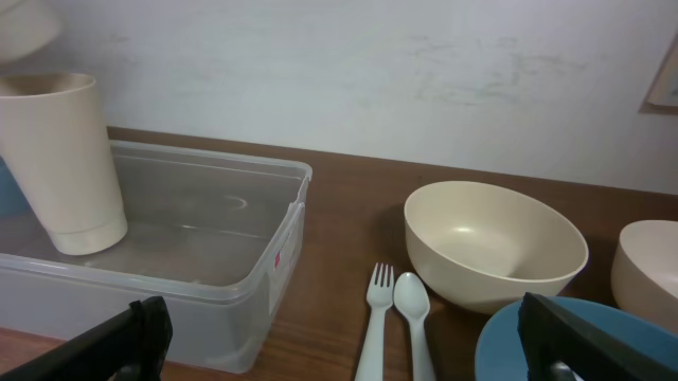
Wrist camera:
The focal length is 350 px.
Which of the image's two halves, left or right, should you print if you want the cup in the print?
left

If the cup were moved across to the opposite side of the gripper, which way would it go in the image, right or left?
right

